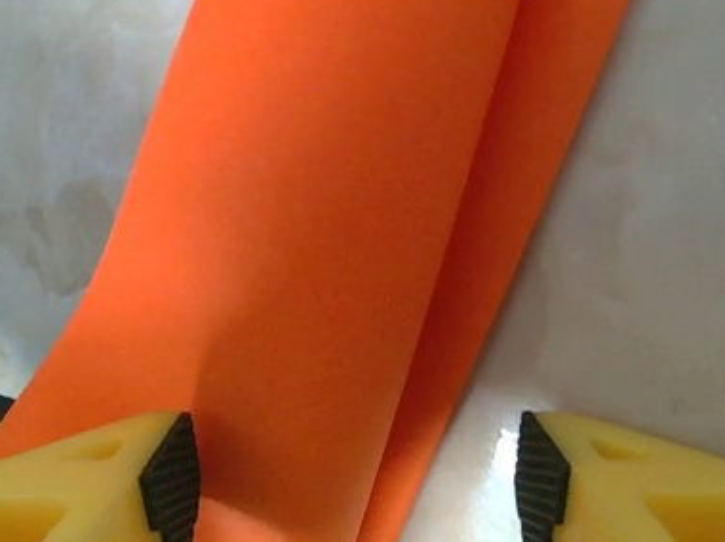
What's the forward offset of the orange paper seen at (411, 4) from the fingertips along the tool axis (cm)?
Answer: 0.9 centimetres
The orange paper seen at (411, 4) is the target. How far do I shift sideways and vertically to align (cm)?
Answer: right by 0.5 centimetres / up by 5.4 centimetres
